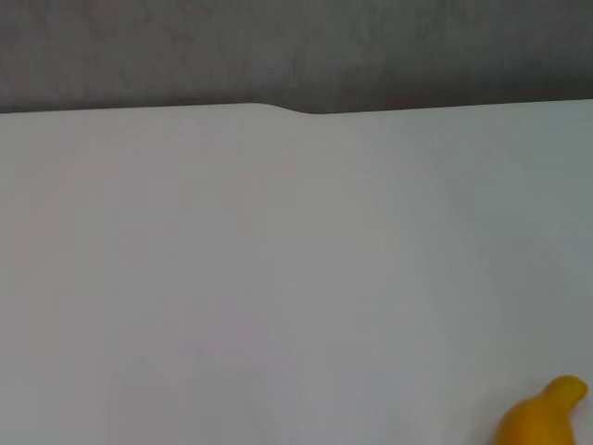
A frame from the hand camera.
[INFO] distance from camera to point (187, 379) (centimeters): 32
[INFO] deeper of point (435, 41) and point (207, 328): point (435, 41)
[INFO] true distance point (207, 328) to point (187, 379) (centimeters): 3
